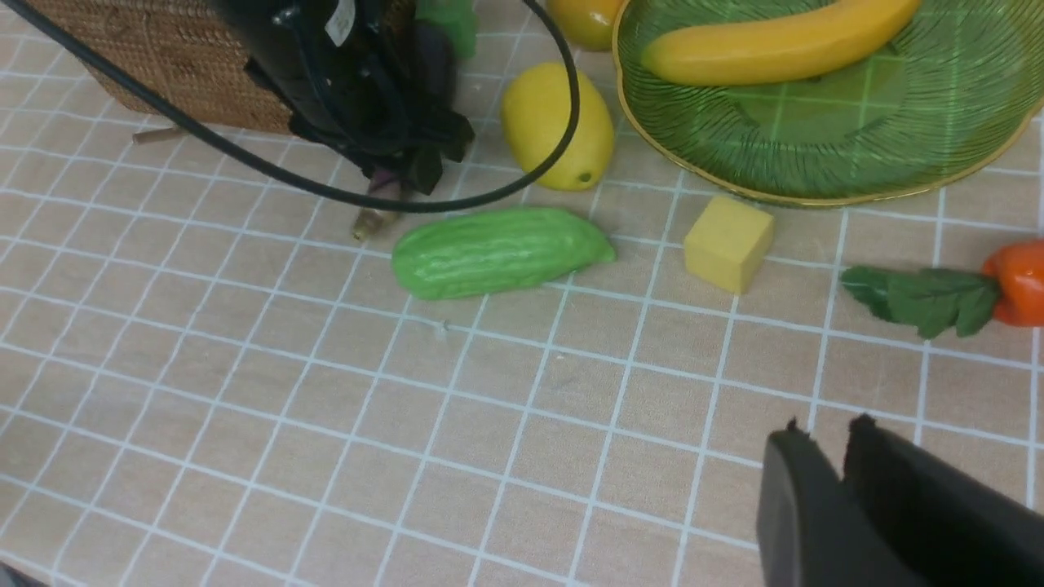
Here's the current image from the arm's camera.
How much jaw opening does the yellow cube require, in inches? 1.7 inches
